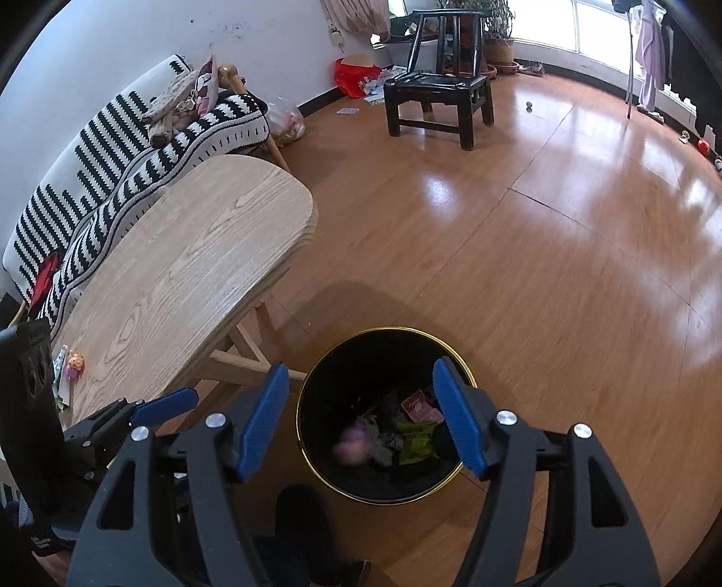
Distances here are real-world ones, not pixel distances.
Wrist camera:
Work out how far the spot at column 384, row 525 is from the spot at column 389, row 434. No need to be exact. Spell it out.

Twenty-two centimetres

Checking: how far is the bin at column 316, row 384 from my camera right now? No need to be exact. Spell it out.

Forty centimetres

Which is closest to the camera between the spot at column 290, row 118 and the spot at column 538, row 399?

The spot at column 538, row 399

